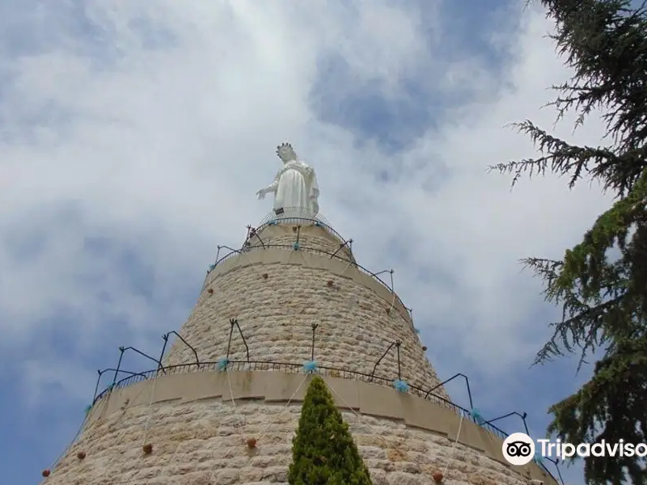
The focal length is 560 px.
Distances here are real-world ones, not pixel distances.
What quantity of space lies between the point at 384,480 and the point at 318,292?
657 centimetres

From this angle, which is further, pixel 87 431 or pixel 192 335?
pixel 192 335

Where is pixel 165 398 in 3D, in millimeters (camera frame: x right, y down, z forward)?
(-2528, 2489, 8938)

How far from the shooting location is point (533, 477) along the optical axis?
9231 mm

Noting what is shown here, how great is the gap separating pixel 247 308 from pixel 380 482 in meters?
6.47

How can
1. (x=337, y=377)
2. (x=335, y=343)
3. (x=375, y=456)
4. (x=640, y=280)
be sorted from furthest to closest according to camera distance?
(x=335, y=343), (x=337, y=377), (x=375, y=456), (x=640, y=280)

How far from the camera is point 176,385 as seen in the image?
9033 millimetres

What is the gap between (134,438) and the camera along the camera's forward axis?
8382mm

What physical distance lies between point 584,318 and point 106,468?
674 centimetres

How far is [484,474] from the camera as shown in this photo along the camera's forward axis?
8358 mm

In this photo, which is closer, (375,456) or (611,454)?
(611,454)

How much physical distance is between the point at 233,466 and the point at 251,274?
24.2ft

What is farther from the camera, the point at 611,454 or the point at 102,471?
the point at 102,471

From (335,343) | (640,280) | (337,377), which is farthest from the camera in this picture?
(335,343)

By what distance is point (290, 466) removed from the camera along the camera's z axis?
633cm

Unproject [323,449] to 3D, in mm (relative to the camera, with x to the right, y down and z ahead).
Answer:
(-5, 2313, 6269)

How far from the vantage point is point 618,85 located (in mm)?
7857

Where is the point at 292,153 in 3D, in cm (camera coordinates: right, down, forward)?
(-125, -355, 2245)

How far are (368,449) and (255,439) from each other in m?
1.56

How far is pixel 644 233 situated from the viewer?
5.55 meters

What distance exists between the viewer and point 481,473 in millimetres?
8342

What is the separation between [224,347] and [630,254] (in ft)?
27.2

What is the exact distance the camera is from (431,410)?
29.4ft
